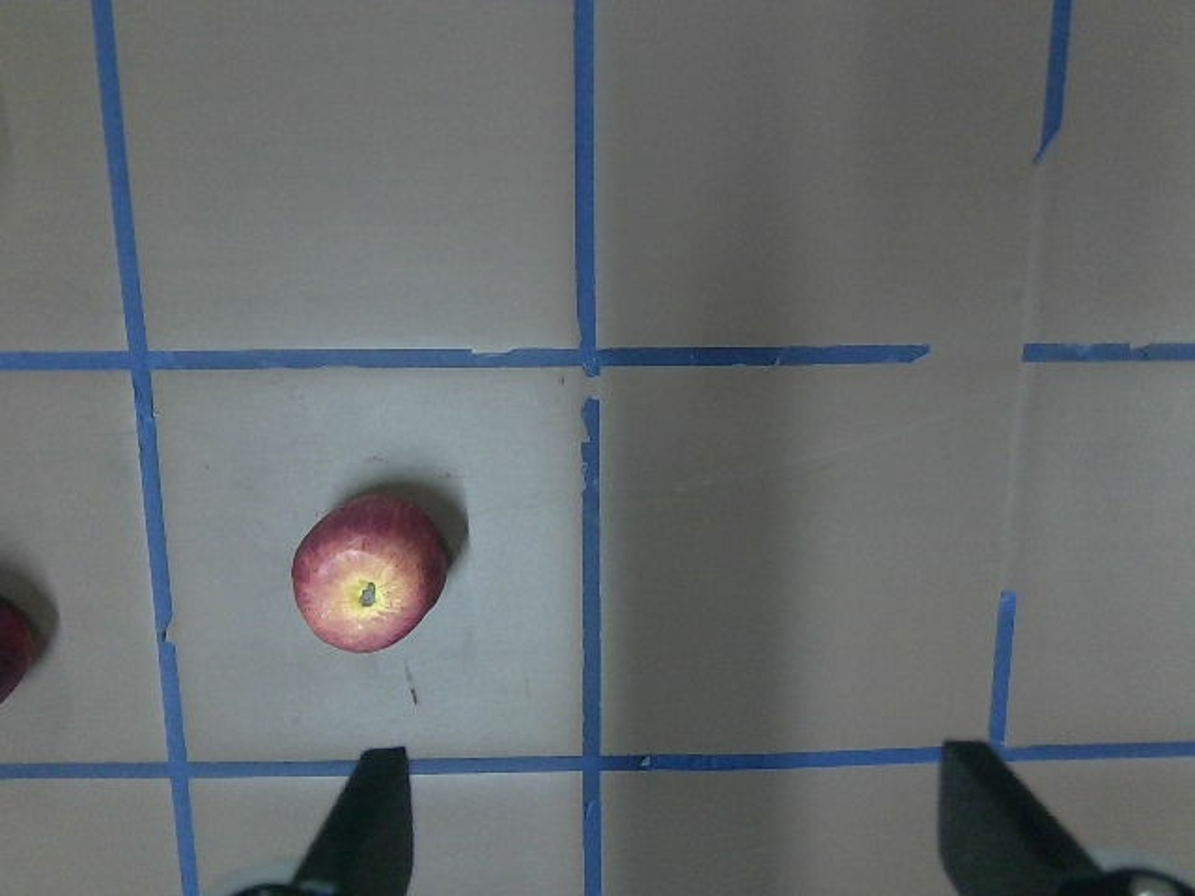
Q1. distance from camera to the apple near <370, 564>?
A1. approx. 42.1 cm

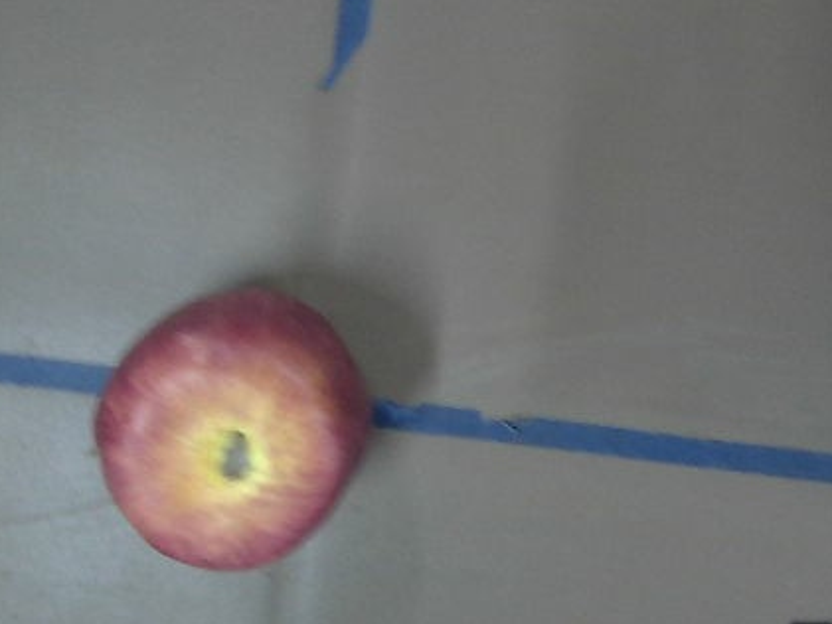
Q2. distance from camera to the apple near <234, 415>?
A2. approx. 24.1 cm

